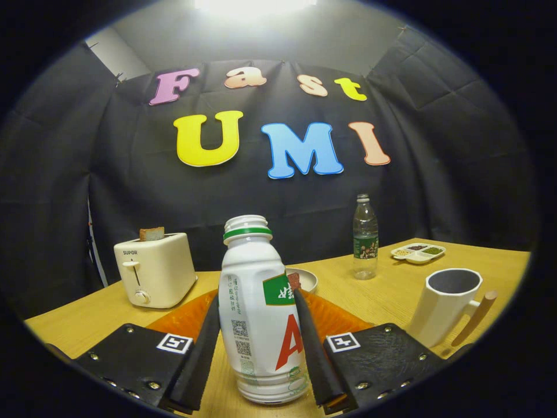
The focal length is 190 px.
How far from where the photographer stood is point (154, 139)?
674 mm

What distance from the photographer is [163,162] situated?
677 millimetres

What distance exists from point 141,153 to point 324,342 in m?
0.931

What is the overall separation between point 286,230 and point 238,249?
25.39 inches

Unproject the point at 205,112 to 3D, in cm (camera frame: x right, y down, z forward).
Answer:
(-33.4, -53.3, 74.5)

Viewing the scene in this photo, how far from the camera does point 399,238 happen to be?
0.853 m

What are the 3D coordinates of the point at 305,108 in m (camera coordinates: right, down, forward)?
(0.151, -0.599, 0.854)

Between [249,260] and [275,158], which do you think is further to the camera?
[275,158]

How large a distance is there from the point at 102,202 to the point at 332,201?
1048mm

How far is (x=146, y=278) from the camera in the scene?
0.907 ft

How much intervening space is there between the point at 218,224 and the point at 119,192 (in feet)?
1.607

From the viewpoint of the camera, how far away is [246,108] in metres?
0.790

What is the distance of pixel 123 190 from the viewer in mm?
619

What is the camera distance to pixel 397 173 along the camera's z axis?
0.894 meters

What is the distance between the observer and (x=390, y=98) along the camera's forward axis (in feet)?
3.030

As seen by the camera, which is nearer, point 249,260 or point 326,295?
point 249,260

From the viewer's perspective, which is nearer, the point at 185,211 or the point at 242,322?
the point at 242,322

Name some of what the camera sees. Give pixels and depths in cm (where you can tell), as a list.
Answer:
- white cup (445,305)
- small bowl (306,278): 43.5 cm
- bread slice (151,234): 37.0 cm
- wooden table (378,296): 29.9 cm
- cream toaster (155,270): 28.8 cm
- divided snack dish (418,252): 46.1 cm
